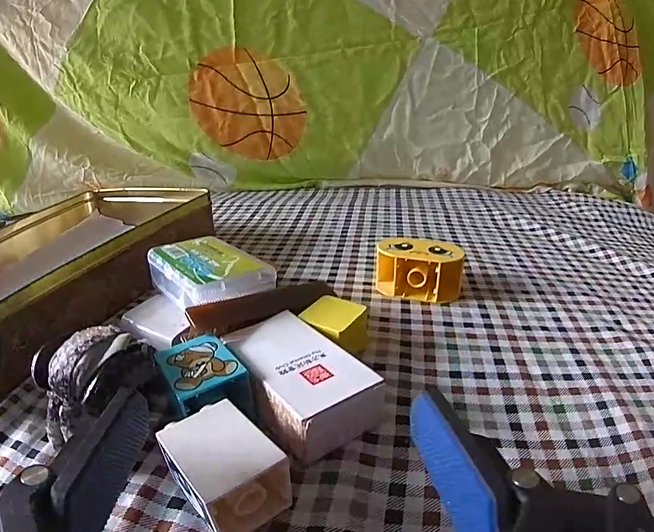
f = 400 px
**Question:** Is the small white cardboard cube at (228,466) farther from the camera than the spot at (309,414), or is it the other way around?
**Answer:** The spot at (309,414).

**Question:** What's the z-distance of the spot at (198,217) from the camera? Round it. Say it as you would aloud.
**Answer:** Thirteen inches.

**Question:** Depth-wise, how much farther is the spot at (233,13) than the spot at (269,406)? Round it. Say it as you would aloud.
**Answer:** Eleven inches.

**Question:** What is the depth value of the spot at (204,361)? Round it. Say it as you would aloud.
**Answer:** Six inches.

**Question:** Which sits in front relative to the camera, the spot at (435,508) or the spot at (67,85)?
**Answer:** The spot at (435,508).

